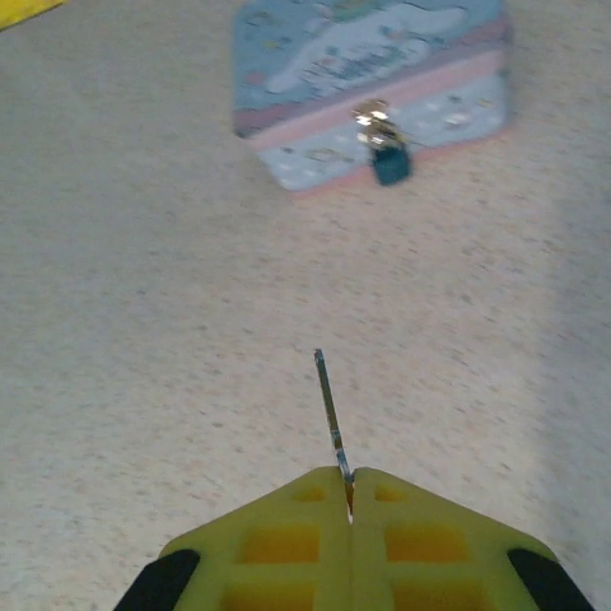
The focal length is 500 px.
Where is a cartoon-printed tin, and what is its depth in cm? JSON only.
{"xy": [351, 88], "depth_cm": 29.6}
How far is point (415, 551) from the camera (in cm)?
7.3
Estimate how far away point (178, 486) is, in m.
0.327
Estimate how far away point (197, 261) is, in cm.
39.1
